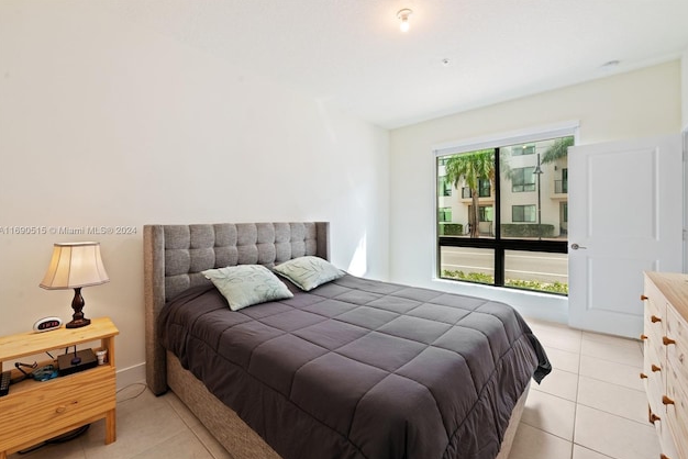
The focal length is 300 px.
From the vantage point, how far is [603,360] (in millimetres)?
2576

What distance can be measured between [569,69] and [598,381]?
2845 mm

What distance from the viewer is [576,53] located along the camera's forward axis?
8.81ft

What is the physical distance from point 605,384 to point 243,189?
3.40m

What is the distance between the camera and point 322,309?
207cm

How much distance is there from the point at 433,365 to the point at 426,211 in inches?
138

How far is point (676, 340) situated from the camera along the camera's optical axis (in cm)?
123

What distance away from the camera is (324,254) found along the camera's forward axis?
3.49 m

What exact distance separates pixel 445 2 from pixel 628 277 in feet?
10.1

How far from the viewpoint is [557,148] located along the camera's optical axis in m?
3.60

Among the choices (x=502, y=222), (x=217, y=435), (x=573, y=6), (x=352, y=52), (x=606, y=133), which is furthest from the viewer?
(x=502, y=222)

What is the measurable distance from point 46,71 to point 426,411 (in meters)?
2.90

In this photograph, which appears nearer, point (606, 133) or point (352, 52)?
point (352, 52)

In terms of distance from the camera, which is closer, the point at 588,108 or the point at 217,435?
the point at 217,435

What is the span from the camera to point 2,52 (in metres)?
1.84

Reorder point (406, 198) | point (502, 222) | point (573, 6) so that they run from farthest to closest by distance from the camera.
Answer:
point (406, 198), point (502, 222), point (573, 6)

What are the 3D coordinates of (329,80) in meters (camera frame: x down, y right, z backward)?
(-1.57, -0.16, -3.20)

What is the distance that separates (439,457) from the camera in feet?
3.18

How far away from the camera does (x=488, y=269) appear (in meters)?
4.17

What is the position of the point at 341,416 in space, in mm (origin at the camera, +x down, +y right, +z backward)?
(647, -9, -1039)

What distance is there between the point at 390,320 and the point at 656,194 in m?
3.01

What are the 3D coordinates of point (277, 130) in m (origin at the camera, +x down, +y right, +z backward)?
(-1.07, -0.71, -3.26)

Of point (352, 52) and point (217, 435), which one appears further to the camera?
point (352, 52)
